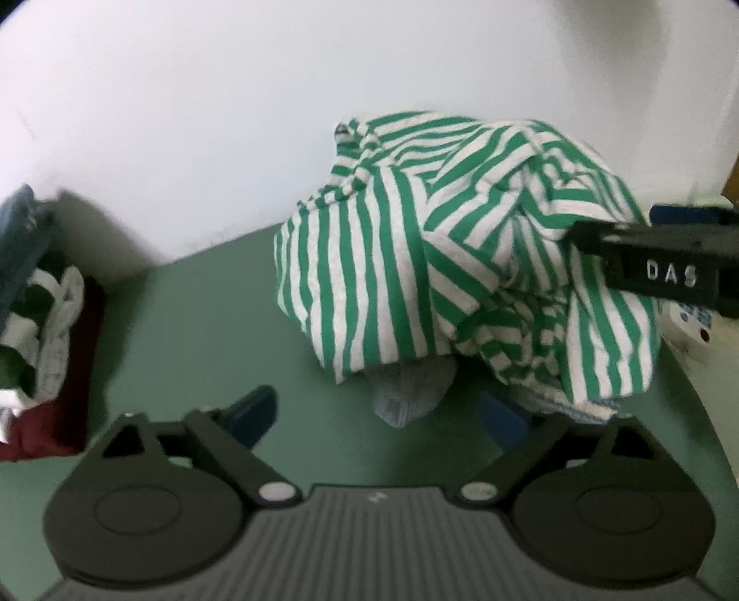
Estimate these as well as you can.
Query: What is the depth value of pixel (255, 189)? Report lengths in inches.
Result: I'd say 11.6 in.
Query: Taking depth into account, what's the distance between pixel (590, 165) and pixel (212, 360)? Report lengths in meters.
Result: About 0.332 m.
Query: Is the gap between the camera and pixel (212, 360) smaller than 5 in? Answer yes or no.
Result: no
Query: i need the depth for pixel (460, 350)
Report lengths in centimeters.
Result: Estimated at 21.1 cm.
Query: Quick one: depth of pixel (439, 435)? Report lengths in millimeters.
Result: Maybe 210 mm.
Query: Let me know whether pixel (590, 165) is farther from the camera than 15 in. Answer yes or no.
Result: no
